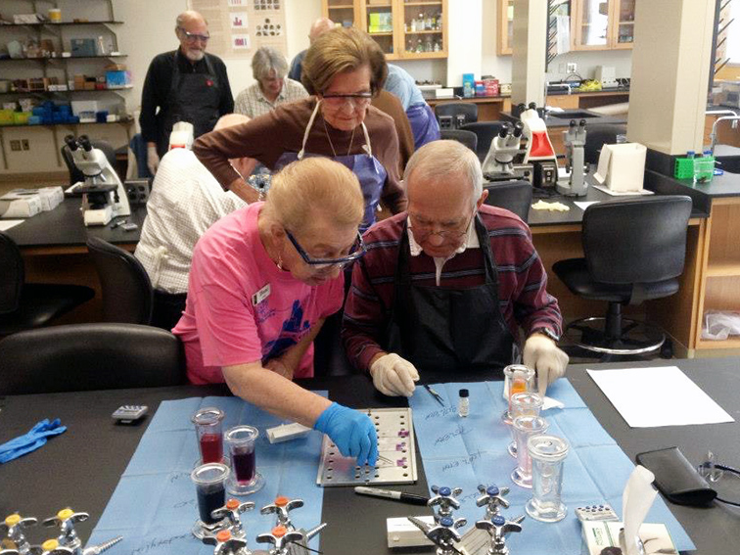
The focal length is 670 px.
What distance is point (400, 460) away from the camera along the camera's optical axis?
1.26 m

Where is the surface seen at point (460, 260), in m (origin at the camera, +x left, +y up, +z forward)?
(-0.24, 0.04, 1.76)

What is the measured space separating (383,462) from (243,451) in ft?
0.85

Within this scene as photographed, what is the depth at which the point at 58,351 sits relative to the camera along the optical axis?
5.37 feet

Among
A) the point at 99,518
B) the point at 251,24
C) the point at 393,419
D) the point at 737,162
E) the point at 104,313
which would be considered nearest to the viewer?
the point at 99,518

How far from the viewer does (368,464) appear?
49.2 inches

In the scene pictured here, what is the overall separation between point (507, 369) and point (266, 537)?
0.67 metres

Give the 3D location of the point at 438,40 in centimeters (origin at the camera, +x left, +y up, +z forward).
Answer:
(-75, 261, 740)

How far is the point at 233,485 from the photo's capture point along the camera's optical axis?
3.94 feet

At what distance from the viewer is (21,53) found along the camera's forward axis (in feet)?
24.1

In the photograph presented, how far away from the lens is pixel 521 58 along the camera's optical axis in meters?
5.34

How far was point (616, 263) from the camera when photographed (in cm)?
282

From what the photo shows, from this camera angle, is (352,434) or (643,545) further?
(352,434)

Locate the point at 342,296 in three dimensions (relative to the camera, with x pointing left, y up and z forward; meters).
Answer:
(0.07, -0.05, 1.70)

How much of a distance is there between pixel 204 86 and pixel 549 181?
8.16 feet

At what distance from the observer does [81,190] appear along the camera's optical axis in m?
3.18

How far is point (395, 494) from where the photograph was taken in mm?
1155

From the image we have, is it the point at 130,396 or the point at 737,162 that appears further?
the point at 737,162

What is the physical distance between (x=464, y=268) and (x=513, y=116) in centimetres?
393

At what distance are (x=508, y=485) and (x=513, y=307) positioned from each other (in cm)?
74

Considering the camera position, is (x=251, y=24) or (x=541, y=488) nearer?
(x=541, y=488)

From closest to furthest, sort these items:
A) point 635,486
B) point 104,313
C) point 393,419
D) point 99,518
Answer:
point 635,486 < point 99,518 < point 393,419 < point 104,313

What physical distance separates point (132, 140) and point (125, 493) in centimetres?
427
